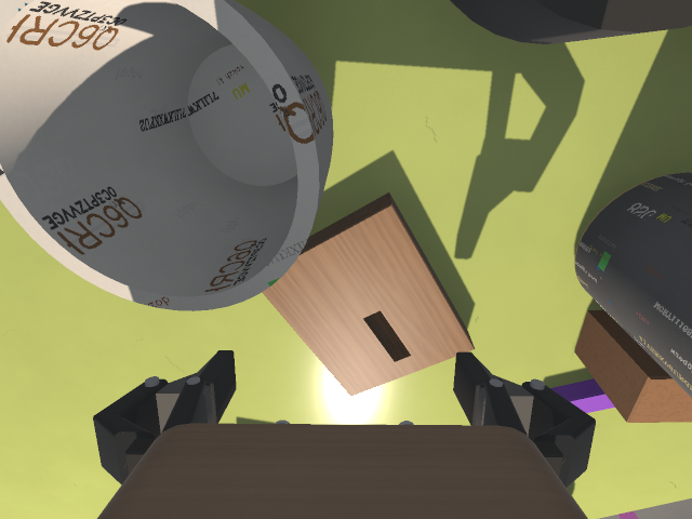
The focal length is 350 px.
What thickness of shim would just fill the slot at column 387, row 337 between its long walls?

approx. 1.0 centimetres

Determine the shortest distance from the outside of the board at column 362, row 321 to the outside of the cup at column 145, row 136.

approx. 2.3 centimetres

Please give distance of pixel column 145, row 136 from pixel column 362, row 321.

approx. 11.7 centimetres

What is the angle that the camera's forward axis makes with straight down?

approx. 29 degrees

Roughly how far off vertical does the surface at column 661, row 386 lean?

approx. 90 degrees

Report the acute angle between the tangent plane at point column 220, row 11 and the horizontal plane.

approx. 0 degrees

